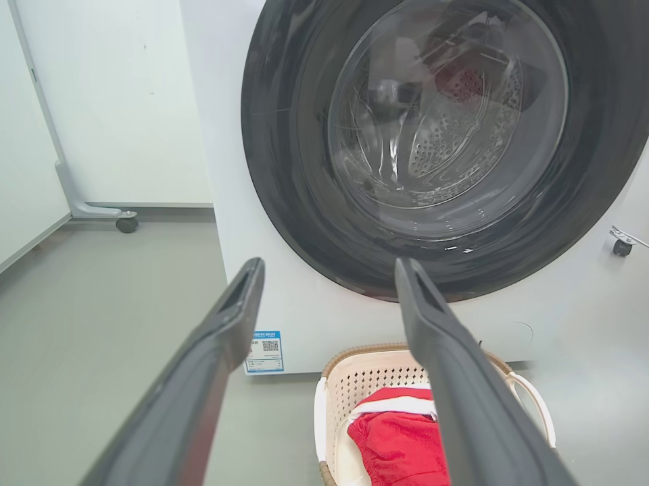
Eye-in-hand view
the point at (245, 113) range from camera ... 15.0 inches
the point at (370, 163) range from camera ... 18.3 inches
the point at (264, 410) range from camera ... 22.5 inches
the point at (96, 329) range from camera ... 27.9 inches
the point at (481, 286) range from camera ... 19.6 inches
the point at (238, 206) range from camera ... 18.1 inches
